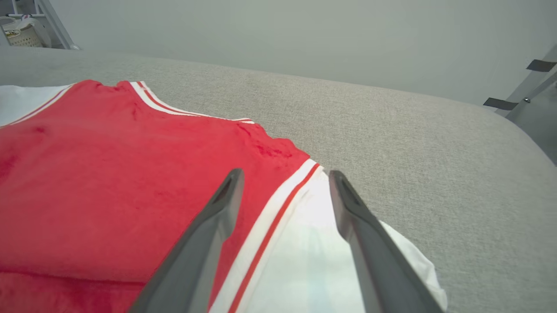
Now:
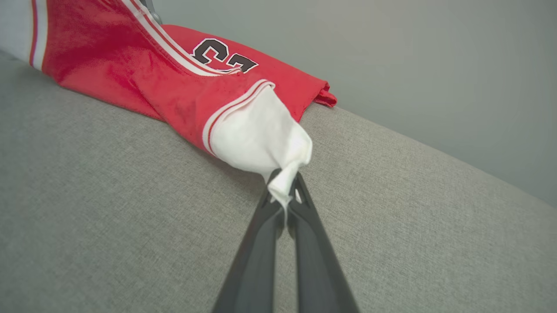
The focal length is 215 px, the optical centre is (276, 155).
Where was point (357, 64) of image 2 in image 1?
[278, 40]
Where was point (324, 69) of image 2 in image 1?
[252, 52]
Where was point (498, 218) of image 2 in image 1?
[416, 111]
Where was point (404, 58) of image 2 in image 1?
[313, 23]
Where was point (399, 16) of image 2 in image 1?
out of view
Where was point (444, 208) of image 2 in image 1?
[370, 113]
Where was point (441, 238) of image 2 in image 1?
[372, 131]
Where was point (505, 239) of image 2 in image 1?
[425, 123]
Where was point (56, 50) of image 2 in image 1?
out of view
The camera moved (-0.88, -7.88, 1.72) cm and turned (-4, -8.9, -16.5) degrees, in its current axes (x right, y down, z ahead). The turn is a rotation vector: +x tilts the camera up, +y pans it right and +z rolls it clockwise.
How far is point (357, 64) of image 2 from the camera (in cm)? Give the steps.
In image 1: (278, 40)
Lens distortion: small
With the camera's turn undone = (278, 40) rotated by (4, 8.9, 16.5) degrees = (349, 27)
Shift in y = 27 - 64 = -37 px
Pixels from centre = 27 - 155 = -128 px
Depth = (focal length * move down - pixels from centre * move ahead) / shift = (215 * (-7.88) - (-128) * 1.72) / (-37) = (-1694.2 - (-220.16)) / (-37) = -1474.04 / (-37) = 39.8 cm
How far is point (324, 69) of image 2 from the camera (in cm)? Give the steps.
In image 1: (252, 52)
Lens distortion: small
With the camera's turn undone = (252, 52) rotated by (4, 8.9, 16.5) degrees = (319, 35)
Shift in y = 35 - 69 = -34 px
Pixels from centre = 35 - 155 = -120 px
Depth = (focal length * move down - pixels from centre * move ahead) / shift = (215 * (-7.88) - (-120) * 1.72) / (-34) = (-1694.2 - (-206.4)) / (-34) = -1487.8 / (-34) = 43.8 cm
